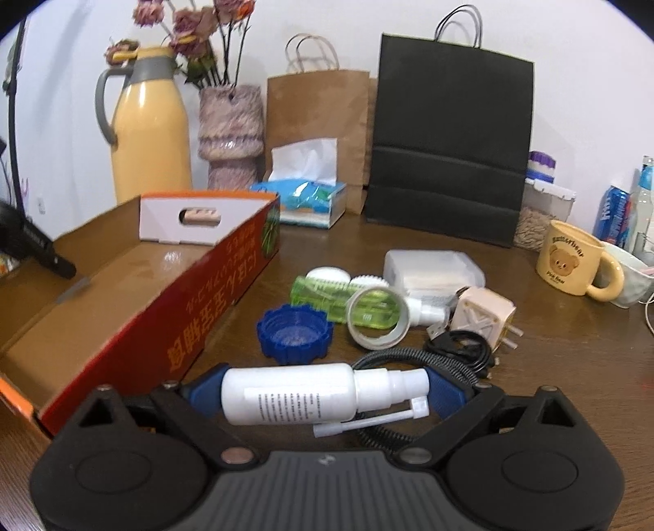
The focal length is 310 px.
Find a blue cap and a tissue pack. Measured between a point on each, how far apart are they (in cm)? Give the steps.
Blue cap: pixel (295, 334), depth ≈ 21.8 cm
Tissue pack: pixel (304, 200), depth ≈ 43.1 cm
Gap in the image plane ≈ 16.8 cm
Depth gap = 43.1 − 21.8 = 21.3 cm
Total distance = √(gap in the image plane² + depth gap²) = √(16.8² + 21.3²) = 27.1 cm
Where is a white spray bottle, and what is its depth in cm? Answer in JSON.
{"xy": [294, 394], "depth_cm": 10.9}
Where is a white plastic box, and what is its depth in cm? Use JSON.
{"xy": [432, 268], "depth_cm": 26.1}
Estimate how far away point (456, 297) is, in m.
0.23
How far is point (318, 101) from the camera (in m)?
0.46
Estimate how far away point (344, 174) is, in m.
0.50
